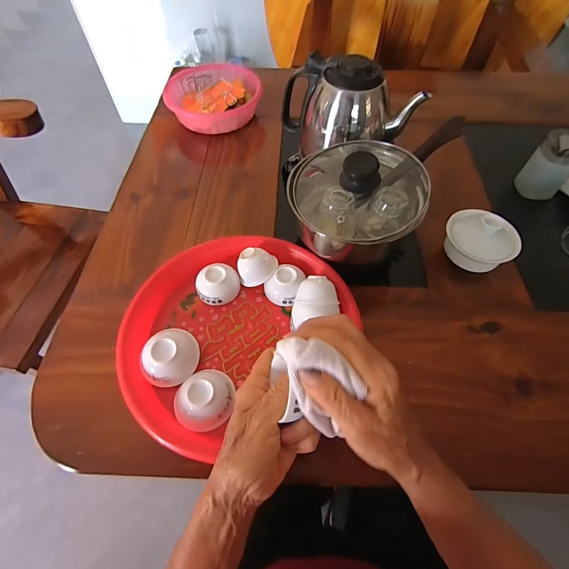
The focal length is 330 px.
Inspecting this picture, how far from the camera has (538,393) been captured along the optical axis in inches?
13.85

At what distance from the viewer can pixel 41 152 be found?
1.574 m

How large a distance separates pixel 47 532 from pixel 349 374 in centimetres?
107.0

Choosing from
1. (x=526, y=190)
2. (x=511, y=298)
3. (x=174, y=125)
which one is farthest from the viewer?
(x=174, y=125)

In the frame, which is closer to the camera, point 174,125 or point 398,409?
point 398,409

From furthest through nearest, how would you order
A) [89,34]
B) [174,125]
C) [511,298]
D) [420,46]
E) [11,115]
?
1. [89,34]
2. [420,46]
3. [11,115]
4. [174,125]
5. [511,298]

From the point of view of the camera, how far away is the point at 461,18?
1.274 metres

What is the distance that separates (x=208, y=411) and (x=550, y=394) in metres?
0.354

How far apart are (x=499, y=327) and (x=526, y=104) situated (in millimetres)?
516

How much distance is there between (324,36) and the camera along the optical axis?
1232 millimetres

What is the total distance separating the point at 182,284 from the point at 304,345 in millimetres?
234

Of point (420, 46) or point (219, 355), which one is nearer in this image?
point (219, 355)

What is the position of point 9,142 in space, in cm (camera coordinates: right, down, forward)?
(-124.9, -64.4, 151.7)

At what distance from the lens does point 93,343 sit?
37.2cm

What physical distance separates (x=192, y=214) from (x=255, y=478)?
14.42 inches

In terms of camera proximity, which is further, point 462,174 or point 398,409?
point 462,174

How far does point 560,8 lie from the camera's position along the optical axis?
1209 millimetres

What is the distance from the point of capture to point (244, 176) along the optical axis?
1.755 feet

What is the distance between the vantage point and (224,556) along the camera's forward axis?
252 mm

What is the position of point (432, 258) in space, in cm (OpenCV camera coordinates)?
(19.5, -3.4, 44.0)

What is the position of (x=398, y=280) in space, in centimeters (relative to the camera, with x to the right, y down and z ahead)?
(21.1, -0.7, 62.1)

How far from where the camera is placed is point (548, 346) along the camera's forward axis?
1.251ft

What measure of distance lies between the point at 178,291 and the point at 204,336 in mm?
70
